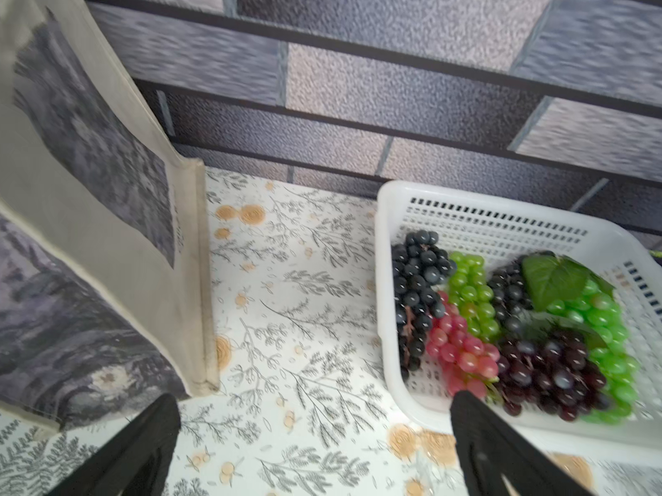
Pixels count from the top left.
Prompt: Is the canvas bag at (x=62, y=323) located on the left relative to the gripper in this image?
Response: yes

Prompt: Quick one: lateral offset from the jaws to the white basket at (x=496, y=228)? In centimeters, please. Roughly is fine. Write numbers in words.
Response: twenty-six centimetres to the right

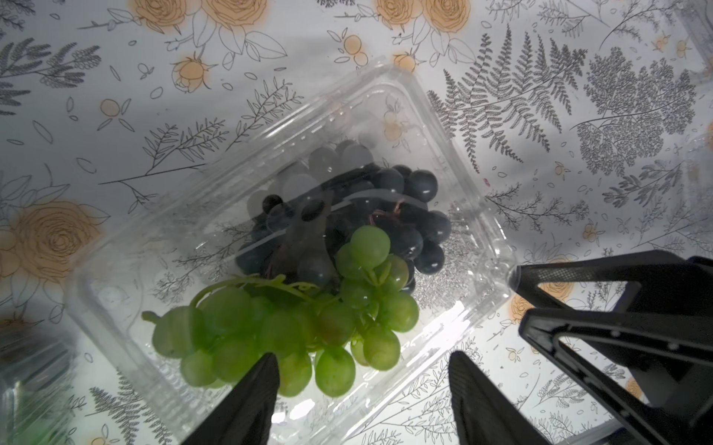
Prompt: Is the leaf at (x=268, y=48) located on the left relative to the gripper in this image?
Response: yes

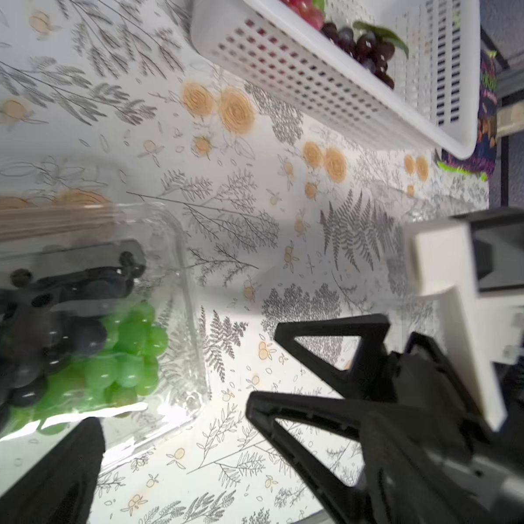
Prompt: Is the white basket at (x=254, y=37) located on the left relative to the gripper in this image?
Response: no

